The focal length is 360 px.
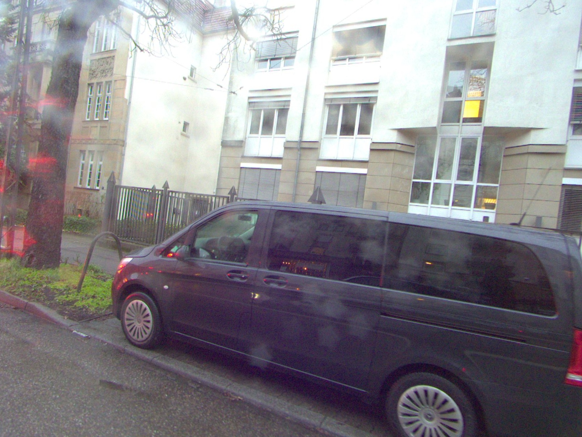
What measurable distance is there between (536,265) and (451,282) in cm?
58

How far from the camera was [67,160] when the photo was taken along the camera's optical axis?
268 inches

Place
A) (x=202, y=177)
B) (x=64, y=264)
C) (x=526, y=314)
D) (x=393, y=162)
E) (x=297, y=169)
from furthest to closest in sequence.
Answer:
(x=202, y=177) > (x=297, y=169) > (x=393, y=162) > (x=64, y=264) > (x=526, y=314)

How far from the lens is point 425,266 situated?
9.56 ft

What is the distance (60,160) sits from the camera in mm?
6609

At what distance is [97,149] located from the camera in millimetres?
21072

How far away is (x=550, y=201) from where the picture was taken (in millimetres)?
11716

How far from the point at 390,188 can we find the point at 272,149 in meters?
5.54

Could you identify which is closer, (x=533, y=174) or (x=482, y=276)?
(x=482, y=276)

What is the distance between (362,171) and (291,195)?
3.12 metres

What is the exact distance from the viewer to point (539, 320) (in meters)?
2.58

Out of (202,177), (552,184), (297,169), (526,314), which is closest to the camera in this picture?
(526,314)

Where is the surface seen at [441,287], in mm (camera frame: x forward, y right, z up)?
(2844, 1169, -519)

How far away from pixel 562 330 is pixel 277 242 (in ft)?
7.42

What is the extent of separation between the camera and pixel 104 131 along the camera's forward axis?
2092 centimetres

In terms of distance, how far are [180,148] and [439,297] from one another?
959 inches

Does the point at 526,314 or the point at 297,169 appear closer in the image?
the point at 526,314

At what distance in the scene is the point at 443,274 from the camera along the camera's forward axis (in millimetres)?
2858

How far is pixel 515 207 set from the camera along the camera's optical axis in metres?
12.2

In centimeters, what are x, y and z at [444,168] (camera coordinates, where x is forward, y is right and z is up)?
(1377, 573, 177)

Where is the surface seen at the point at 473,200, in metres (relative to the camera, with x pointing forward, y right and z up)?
(15.55, 7.65, 0.73)

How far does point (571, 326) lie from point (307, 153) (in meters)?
13.3

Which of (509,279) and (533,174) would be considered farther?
(533,174)
